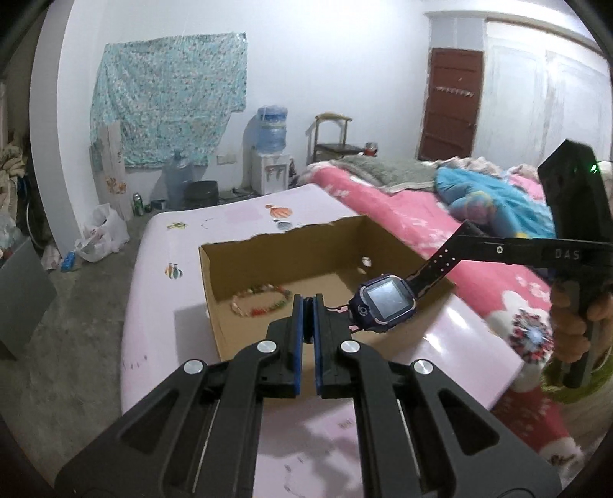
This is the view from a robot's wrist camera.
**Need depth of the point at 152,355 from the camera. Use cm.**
Roughly 26.0 cm.

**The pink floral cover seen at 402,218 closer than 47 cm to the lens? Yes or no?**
no

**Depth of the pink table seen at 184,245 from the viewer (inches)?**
19.4 in, roughly.

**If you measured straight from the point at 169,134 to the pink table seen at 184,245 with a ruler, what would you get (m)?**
I'd say 1.565 m.

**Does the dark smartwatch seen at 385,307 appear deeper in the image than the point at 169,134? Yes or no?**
no

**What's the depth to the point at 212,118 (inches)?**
Estimated at 63.3 in.

